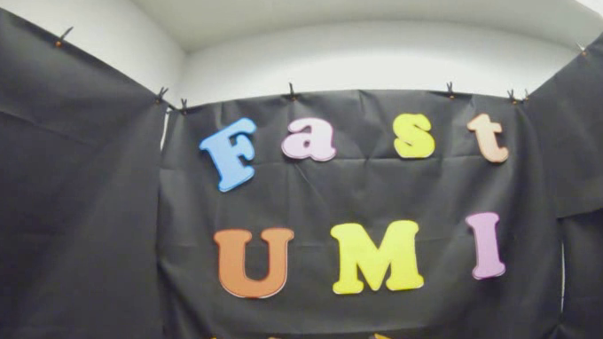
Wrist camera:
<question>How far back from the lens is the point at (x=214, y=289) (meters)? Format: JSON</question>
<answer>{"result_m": 1.011}</answer>
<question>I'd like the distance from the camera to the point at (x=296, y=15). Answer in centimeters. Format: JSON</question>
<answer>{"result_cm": 229.3}</answer>
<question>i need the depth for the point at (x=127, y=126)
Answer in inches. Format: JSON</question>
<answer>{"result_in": 44.2}</answer>
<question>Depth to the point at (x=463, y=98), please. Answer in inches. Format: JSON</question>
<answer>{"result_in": 56.0}</answer>
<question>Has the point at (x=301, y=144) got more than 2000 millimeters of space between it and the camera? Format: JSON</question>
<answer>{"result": false}</answer>
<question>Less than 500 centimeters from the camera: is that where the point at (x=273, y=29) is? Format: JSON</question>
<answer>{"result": true}</answer>
